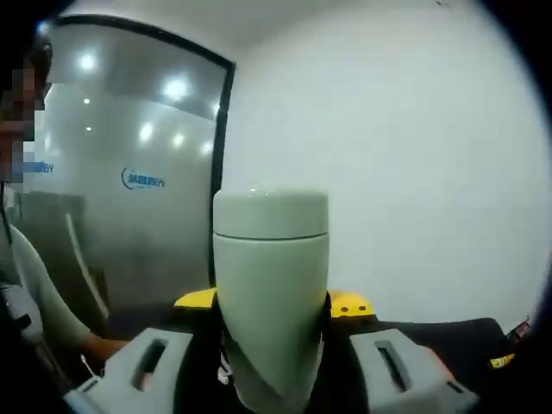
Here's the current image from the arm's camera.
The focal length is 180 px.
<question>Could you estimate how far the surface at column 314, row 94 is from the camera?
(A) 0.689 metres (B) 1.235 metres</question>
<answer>A</answer>
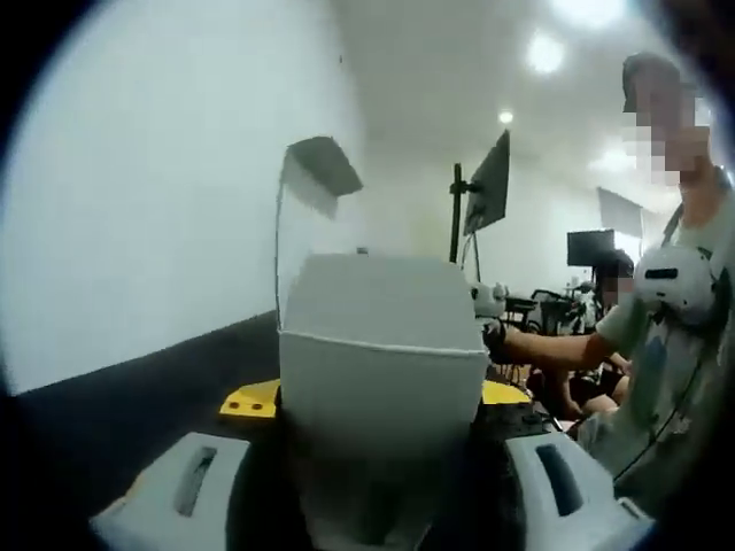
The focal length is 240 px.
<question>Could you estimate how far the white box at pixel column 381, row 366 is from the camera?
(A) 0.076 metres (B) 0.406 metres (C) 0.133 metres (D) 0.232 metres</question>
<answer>A</answer>
